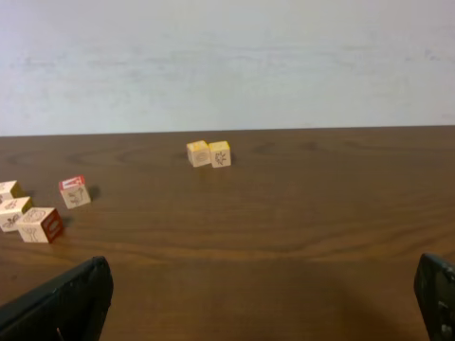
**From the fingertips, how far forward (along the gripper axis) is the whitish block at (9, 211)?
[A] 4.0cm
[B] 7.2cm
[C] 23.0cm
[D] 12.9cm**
C

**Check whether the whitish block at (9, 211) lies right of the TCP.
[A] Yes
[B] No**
B

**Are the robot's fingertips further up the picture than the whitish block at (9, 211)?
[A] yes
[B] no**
B

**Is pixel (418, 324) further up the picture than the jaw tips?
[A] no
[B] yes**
A

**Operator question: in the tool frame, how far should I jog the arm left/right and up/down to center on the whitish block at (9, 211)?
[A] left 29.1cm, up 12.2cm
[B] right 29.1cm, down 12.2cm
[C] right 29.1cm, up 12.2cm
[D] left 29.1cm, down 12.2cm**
D

